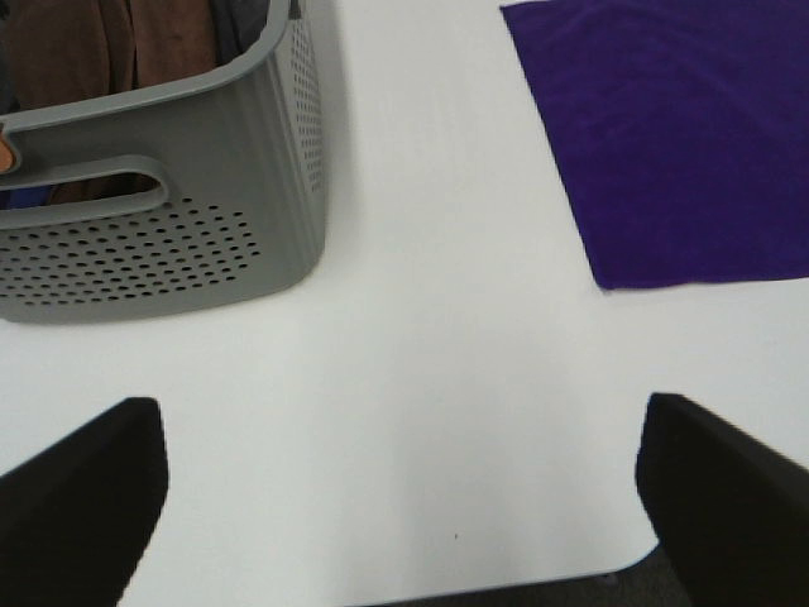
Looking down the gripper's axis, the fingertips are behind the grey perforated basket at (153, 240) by 9.0 in.
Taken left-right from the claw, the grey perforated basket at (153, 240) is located 5.2 in to the left.
